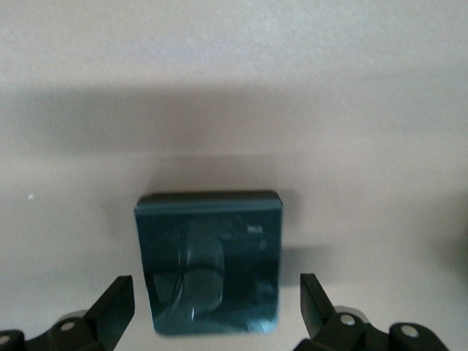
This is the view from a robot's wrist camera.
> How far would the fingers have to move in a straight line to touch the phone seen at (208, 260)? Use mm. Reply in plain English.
From the fingertips, the distance to the phone seen at (208, 260) comes to 29 mm.
